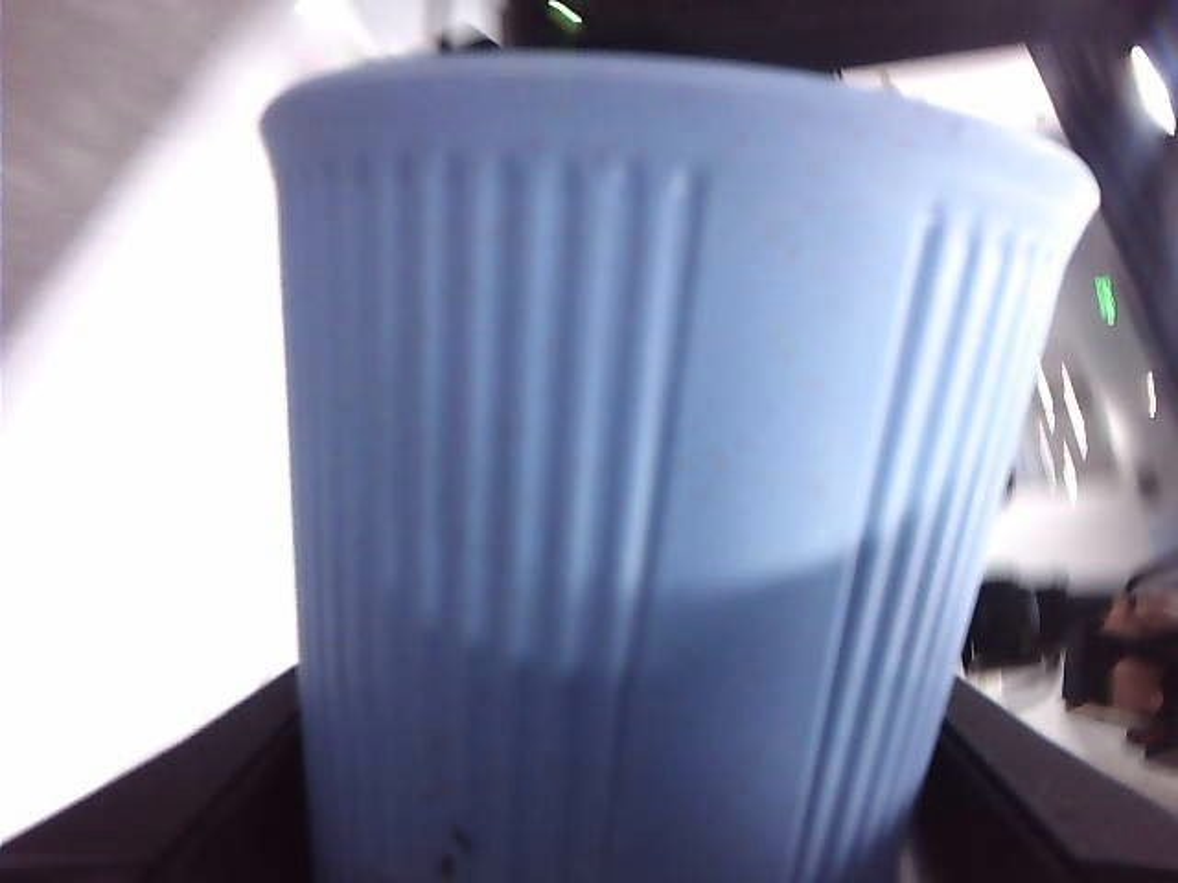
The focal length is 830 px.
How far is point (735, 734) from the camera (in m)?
0.065
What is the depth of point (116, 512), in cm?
23.6
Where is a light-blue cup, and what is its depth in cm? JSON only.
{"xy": [665, 341], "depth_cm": 5.7}
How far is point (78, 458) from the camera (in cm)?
22.9
